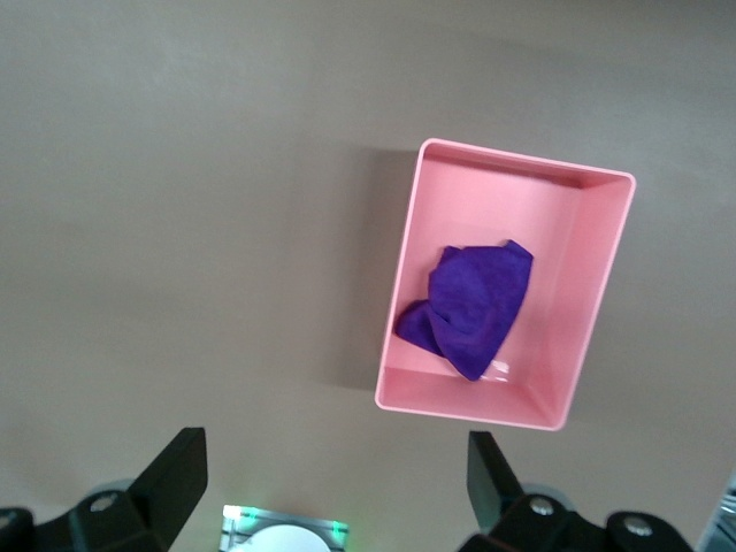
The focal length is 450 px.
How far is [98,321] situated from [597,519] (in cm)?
81.0

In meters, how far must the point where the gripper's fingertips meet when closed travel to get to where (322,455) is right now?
0.546

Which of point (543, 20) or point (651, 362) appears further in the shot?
point (651, 362)

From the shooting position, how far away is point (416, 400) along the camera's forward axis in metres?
0.558

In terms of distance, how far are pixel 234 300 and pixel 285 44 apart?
32.9cm

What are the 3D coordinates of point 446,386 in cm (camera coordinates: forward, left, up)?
(60.6, -10.3, -14.9)

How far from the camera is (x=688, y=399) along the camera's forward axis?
0.654 meters

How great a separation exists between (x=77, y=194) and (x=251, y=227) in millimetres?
224

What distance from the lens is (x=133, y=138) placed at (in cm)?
54.8

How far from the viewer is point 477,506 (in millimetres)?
134

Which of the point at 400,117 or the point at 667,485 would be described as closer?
the point at 400,117

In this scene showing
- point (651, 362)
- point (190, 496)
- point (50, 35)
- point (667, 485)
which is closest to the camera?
point (190, 496)

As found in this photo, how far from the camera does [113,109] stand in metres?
0.540

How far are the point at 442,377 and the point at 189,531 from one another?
471 millimetres

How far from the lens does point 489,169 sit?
567mm

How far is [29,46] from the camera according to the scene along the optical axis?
52.2cm

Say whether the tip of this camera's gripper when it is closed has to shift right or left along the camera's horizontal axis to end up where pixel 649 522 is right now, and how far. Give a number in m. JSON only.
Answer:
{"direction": "right", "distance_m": 0.071}

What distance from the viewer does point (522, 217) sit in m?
0.584

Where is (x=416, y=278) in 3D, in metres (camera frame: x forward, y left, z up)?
(0.601, -0.062, -0.001)

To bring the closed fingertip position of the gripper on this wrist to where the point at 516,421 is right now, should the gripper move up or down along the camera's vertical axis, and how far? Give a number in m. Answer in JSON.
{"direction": "down", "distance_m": 0.118}

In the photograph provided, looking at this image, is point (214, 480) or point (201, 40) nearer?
point (201, 40)

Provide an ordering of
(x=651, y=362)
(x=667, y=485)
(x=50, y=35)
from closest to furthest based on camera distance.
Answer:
(x=50, y=35) → (x=651, y=362) → (x=667, y=485)

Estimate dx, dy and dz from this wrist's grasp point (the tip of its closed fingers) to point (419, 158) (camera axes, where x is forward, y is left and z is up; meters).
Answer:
(0.302, -0.061, 0.185)

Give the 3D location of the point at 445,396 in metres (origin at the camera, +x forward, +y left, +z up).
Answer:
(0.582, -0.098, -0.155)

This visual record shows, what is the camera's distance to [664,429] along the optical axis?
0.665 m

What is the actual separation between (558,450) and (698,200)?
1.323 ft

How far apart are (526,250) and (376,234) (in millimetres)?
200
